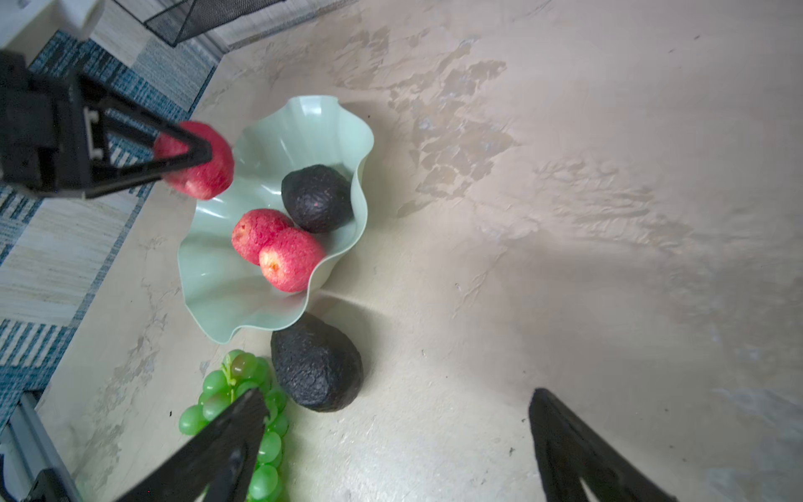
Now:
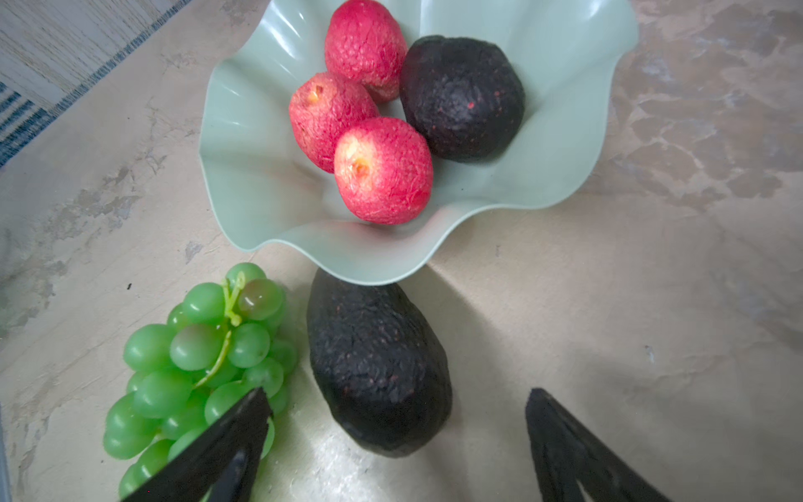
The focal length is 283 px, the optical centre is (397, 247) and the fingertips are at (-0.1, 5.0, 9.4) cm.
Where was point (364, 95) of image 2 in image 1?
[271, 220]
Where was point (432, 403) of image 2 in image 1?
[343, 368]
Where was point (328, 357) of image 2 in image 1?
[283, 373]
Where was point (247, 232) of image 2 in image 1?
[225, 331]
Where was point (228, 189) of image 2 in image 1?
[210, 313]
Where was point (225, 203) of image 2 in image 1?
[208, 321]
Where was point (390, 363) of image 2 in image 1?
[310, 358]
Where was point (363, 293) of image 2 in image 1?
[293, 332]
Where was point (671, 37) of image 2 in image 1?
[428, 102]
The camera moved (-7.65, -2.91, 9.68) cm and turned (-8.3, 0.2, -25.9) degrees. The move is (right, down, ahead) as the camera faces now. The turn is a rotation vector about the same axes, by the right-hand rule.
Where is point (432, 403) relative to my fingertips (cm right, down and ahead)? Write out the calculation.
Match in image 1: (343, 368)
Lens distortion: small
Corrected for the turn = (343, 368) rotated by (8.3, -0.2, 25.9) degrees = (308, 290)
Disparity in x = 308 - 432 = -124 px
Pixels from centre = 308 - 397 = -89 px
Depth = (focal length · move right - pixels from centre · move ahead) / disparity = (283 · (-7.65) - (-89) · 9.68) / (-124) = (-2164.95 - (-861.52)) / (-124) = -1303.43 / (-124) = 10.5 cm
Right of the camera ≈ 1.3 cm
Down from the camera ≈ 5.4 cm
From the fingertips = (right, down, depth) - fingertips = (1.3, 5.4, 10.5) - (-0.1, 5.0, 9.4) = (1.4, 0.4, 1.1) cm
If I closed now, would that point be between the fingertips? maybe
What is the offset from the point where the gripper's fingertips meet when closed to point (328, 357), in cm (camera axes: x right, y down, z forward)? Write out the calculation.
Match in image 1: (283, 373)
Lens distortion: small
Corrected for the turn = (283, 373) rotated by (8.3, -0.2, 25.9) degrees = (253, 269)
Disparity in y = 269 - 357 = -88 px
Pixels from centre = 269 - 247 = 22 px
Depth = (focal length · move down - pixels from centre · move ahead) / disparity = (283 · (-2.91) - 22 · 9.68) / (-88) = (-823.53 - 212.96) / (-88) = -1036.49 / (-88) = 11.8 cm
Right of the camera ≈ -2.9 cm
Down from the camera ≈ 4.3 cm
From the fingertips = (right, down, depth) - fingertips = (-2.9, 4.3, 11.8) - (-0.1, 5.0, 9.4) = (-2.8, -0.7, 2.4) cm
If I closed now, would that point be between the fingertips? no
